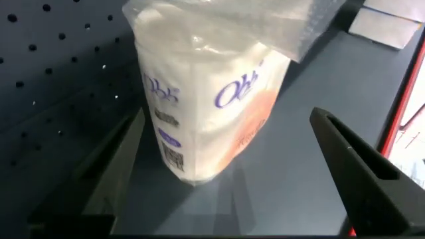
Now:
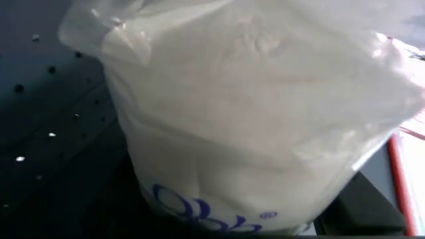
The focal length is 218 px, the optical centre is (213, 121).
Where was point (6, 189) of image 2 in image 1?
[100, 100]
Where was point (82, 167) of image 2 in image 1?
[140, 100]
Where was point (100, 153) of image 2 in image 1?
hidden
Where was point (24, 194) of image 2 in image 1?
[107, 107]
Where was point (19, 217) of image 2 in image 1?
[103, 119]
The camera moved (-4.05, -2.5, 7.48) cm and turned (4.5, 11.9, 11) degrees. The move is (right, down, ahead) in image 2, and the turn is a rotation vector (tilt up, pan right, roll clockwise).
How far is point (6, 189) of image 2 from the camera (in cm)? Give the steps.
Same point in image 1: (100, 100)
Lens distortion: small
Without the rotation = (100, 100) rotated by (-4.5, -11.9, -11) degrees = (34, 145)
Shift in y = 145 - 189 = -44 px
Pixels from centre = 145 - 121 = 24 px
Depth = (focal length × move down - pixels from centre × move ahead) / shift = (218 × (-2.5) - 24 × 7.48) / (-44) = (-545 - 179.52) / (-44) = -724.52 / (-44) = 16.5 cm
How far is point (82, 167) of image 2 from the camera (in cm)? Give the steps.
Same point in image 1: (140, 100)
Lens distortion: small
Without the rotation = (140, 100) rotated by (-4.5, -11.9, -11) degrees = (84, 136)
Shift in y = 136 - 167 = -31 px
Pixels from centre = 136 - 121 = 15 px
Depth = (focal length × move down - pixels from centre × move ahead) / shift = (218 × (-2.5) - 15 × 7.48) / (-31) = (-545 - 112.2) / (-31) = -657.2 / (-31) = 21.2 cm
